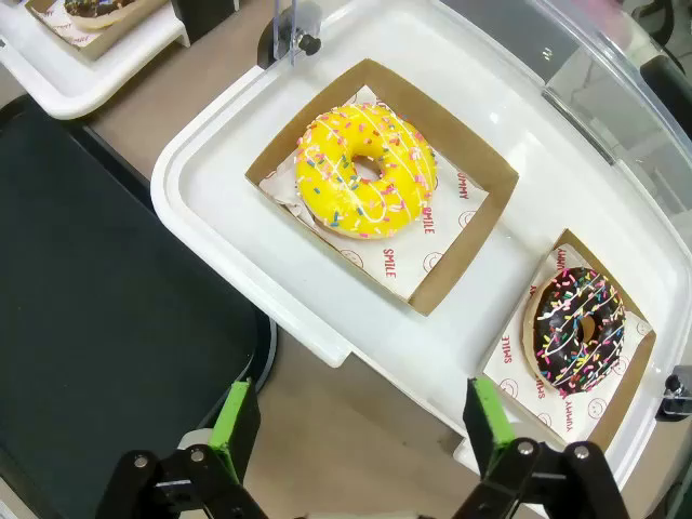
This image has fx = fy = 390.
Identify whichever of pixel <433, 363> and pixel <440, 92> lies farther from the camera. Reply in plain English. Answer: Pixel <440, 92>.
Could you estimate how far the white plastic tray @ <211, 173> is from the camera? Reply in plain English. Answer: I'd estimate 249 millimetres.
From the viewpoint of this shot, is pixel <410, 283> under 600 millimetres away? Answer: yep
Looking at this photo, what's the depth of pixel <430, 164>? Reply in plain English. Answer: It's 245 millimetres away.
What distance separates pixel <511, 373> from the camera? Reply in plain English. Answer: Close to 257 millimetres.
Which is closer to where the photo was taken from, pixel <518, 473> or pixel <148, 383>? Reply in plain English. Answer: Pixel <518, 473>.
